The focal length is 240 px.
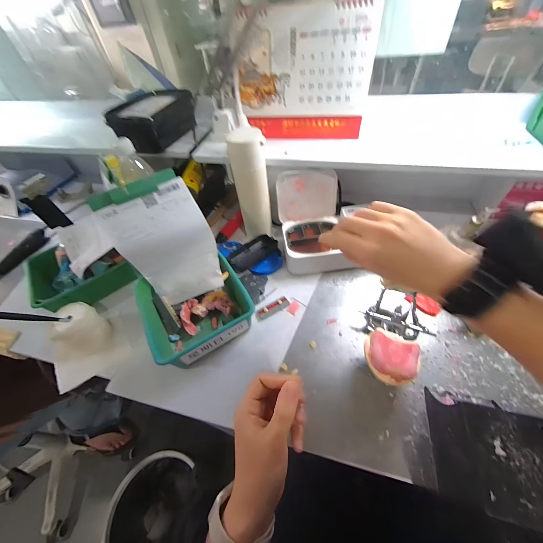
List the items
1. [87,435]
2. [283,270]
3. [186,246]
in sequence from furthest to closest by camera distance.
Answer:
[87,435]
[283,270]
[186,246]

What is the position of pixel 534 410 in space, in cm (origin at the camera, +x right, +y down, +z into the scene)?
(34.8, 18.4, 31.6)

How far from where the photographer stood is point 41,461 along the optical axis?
3.064 feet

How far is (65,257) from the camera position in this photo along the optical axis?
49.0 cm

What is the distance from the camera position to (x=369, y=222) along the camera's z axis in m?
0.25

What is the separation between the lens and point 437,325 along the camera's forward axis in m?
0.40

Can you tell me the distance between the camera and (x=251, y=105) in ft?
1.61

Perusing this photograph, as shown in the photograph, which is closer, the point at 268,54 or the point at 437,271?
the point at 437,271

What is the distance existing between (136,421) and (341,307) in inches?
41.24

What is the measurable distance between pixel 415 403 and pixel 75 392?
79.8 centimetres

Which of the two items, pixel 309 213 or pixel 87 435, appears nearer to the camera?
pixel 309 213

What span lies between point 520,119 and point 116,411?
139.5 cm

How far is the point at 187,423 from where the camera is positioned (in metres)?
1.14

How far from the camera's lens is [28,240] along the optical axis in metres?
0.60

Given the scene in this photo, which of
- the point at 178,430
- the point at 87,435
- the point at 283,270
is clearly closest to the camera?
the point at 283,270

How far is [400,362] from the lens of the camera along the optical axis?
313 millimetres

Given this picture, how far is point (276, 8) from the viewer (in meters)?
0.40

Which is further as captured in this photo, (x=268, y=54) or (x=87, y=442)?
(x=87, y=442)

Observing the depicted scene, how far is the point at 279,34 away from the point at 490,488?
665 millimetres

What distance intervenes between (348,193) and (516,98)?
33.0 centimetres

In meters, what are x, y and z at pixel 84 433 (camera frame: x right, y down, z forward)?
(-0.688, 0.596, 0.882)

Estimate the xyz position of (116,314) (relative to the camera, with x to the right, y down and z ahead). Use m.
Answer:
(-0.302, 0.084, 0.467)

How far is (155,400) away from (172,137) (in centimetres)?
54.7
